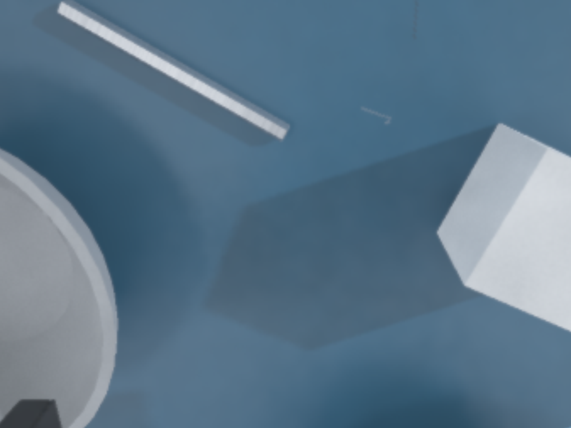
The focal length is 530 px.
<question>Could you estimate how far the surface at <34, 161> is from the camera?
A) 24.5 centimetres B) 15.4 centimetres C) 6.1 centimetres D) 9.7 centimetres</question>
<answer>B</answer>
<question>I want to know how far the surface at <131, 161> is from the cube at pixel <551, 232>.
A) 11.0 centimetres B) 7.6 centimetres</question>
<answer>A</answer>
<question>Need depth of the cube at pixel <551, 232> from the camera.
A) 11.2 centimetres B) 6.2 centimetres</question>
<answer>A</answer>
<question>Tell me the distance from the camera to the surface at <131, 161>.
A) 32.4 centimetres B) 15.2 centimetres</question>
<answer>B</answer>
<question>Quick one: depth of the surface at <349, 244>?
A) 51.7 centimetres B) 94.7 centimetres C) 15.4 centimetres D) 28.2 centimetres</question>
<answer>C</answer>
